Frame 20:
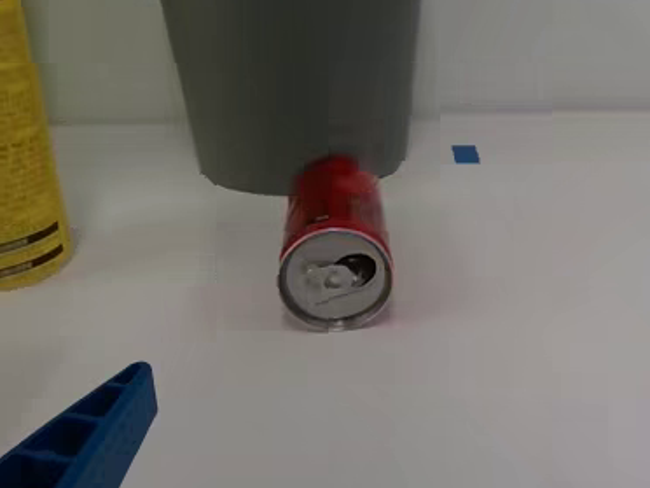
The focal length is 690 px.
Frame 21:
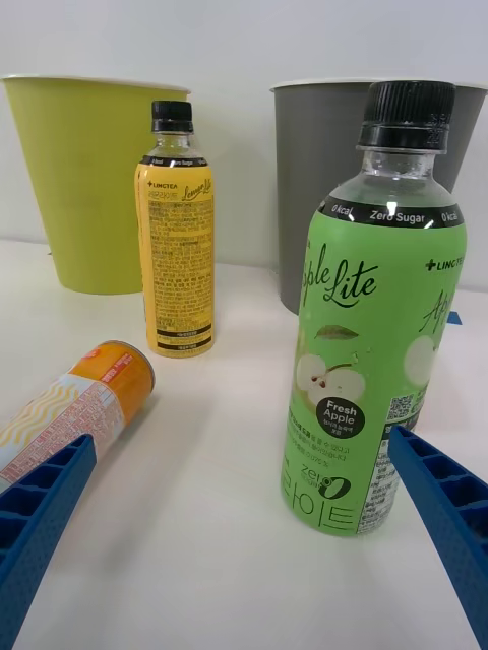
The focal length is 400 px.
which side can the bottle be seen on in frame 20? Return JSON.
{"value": "left"}
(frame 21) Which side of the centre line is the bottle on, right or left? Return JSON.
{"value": "right"}
